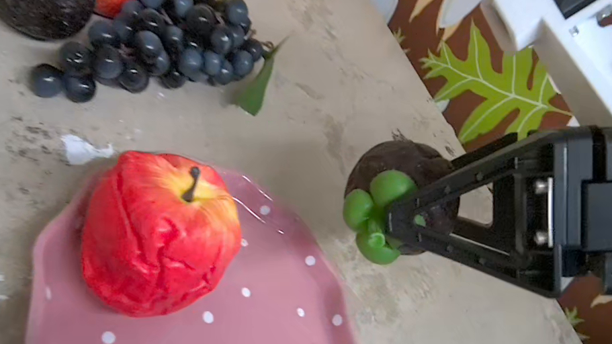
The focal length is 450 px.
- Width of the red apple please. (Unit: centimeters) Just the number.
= 7.2
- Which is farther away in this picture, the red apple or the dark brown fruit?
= dark brown fruit
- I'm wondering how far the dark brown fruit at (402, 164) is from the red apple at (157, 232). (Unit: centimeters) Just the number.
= 13.0
